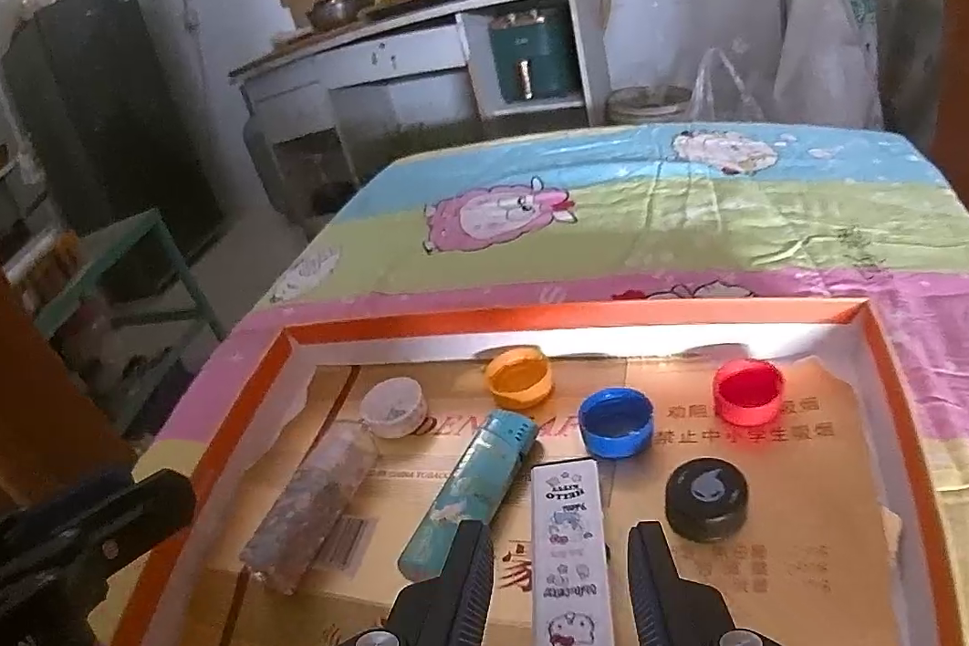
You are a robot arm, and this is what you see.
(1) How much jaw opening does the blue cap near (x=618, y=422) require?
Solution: 0.030 m
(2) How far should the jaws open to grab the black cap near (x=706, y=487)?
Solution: 0.029 m
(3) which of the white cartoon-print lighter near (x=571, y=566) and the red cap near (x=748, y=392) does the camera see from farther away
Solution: the red cap
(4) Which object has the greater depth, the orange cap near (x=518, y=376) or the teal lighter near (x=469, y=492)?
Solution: the orange cap
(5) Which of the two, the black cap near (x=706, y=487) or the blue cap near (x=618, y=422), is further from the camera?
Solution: the blue cap
